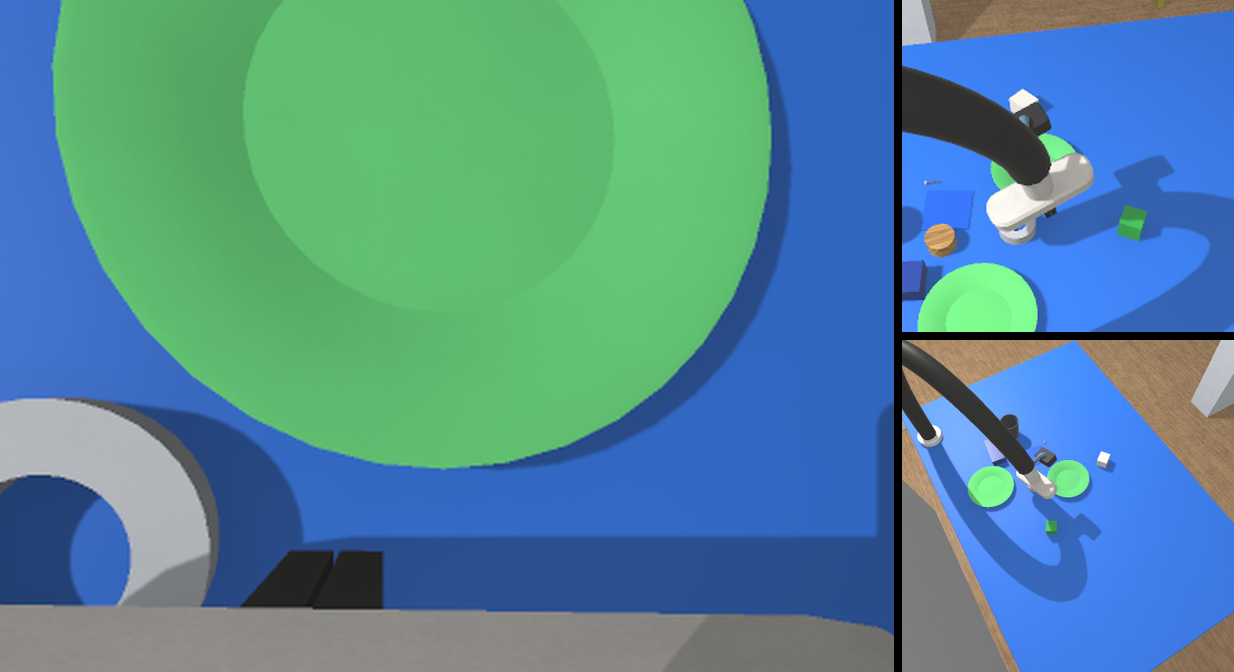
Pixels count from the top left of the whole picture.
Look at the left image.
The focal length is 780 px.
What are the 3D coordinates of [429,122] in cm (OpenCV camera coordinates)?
(-0.4, -4.8, 17.7)

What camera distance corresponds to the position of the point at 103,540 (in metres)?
0.163

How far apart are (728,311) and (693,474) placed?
0.041m

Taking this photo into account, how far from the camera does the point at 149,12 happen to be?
0.159 metres

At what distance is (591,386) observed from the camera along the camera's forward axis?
6.65 inches

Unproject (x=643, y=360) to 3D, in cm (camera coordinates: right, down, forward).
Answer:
(4.3, 0.5, 17.1)

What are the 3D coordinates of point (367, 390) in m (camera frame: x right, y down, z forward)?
(-0.016, 0.011, 0.162)

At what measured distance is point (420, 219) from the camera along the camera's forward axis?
17.6 cm

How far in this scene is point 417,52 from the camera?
0.178m

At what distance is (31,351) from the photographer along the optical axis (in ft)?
0.535

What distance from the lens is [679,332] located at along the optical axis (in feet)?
0.565

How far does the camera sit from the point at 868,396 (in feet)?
0.652

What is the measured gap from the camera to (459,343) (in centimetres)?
17.1
